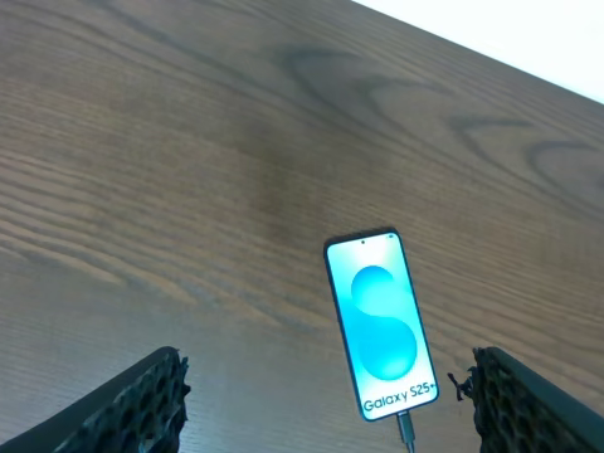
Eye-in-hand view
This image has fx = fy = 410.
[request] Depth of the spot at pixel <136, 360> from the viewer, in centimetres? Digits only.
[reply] 33.0
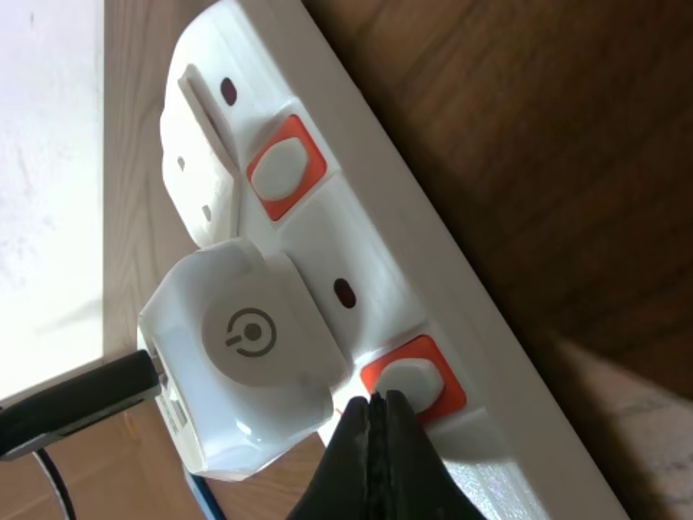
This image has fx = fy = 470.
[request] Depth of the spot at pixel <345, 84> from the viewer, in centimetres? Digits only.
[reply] 10.3
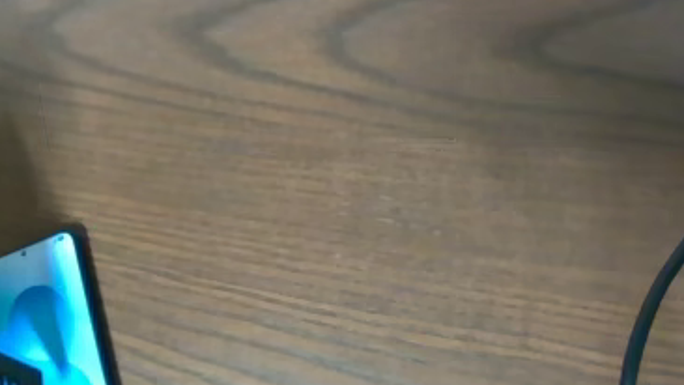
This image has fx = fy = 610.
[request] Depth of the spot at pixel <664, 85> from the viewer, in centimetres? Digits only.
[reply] 33.3
